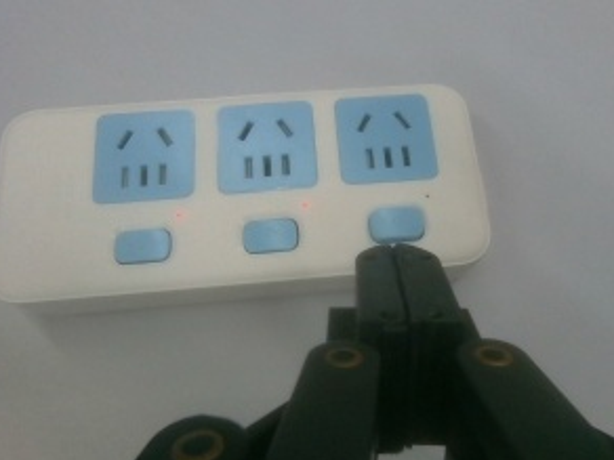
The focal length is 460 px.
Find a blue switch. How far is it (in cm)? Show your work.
Position in the image: (396, 223)
Endpoints: (369, 224), (425, 224)
Span in pixels = 425 - 369 = 56 px
True span: about 1.9 cm
Depth = focal length * true span / span in pixels = 460 * 1.9 / 56 = 15.6 cm
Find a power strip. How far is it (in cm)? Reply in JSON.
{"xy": [234, 194], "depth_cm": 15.4}
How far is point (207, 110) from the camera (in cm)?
16.2
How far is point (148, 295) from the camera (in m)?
0.150
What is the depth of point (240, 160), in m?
0.157
